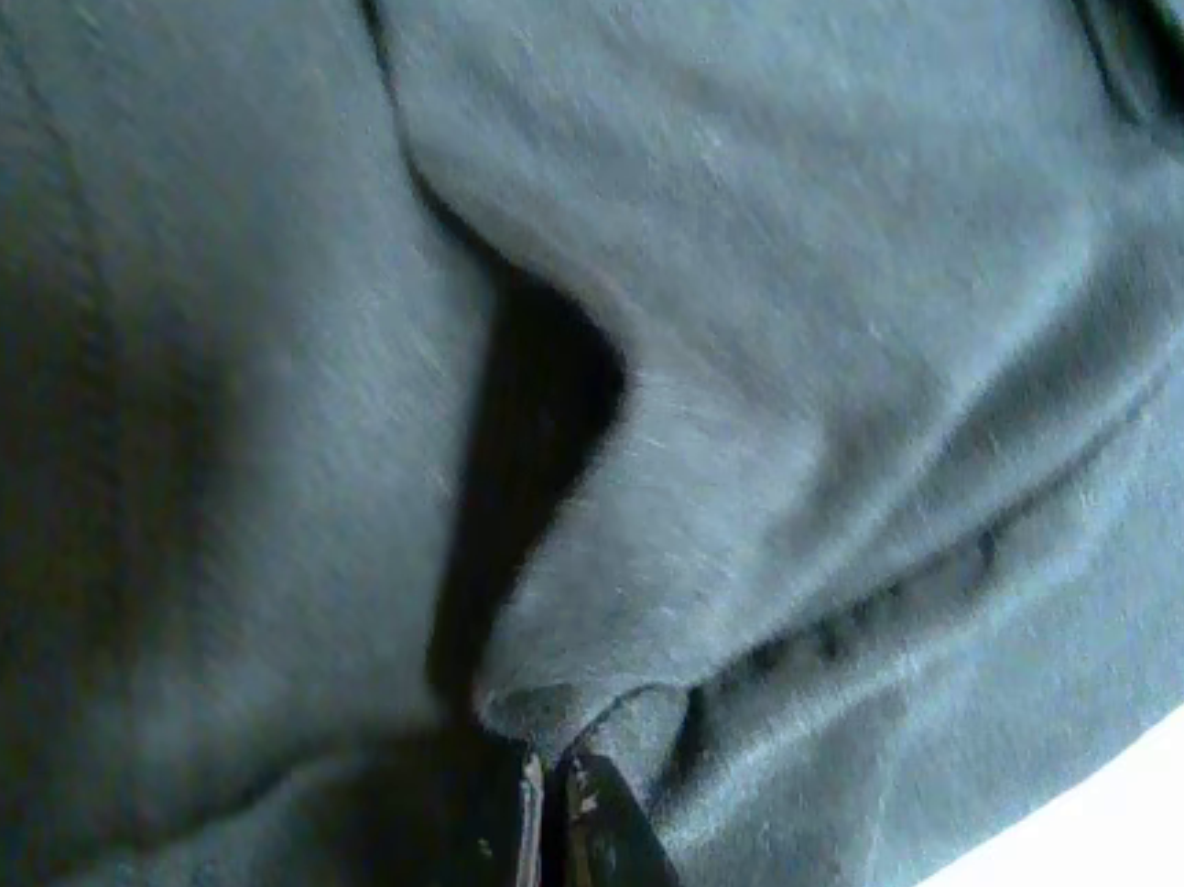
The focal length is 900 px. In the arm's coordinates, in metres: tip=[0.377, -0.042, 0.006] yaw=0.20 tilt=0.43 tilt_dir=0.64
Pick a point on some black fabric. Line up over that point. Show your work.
Black fabric: at (830, 394)
Spot straight below the gripper: (513, 736)
Error right in the picture ≈ 0.045 m
Error up in the picture ≈ 0.038 m
Picture right, in the arm's axes = (cos(yaw), sin(yaw)) = (cos(0.20), sin(0.20)) = (0.980, 0.199)
Picture up, in the arm's axes = (-sin(yaw), cos(yaw)) = (-0.199, 0.980)
Move = error right * picture right + error up * picture up = 0.045 * (0.980, 0.199) + 0.038 * (-0.199, 0.980) = (0.037, 0.046) m
Target = tip + move = (0.377, -0.042) + (0.037, 0.046) = (0.414, 0.004) m
Distance to move = sqrt(0.037^2 + 0.046^2) = 0.059 m
Lined up already (within 0.02 m)? 0.059 >= 0.02, so no
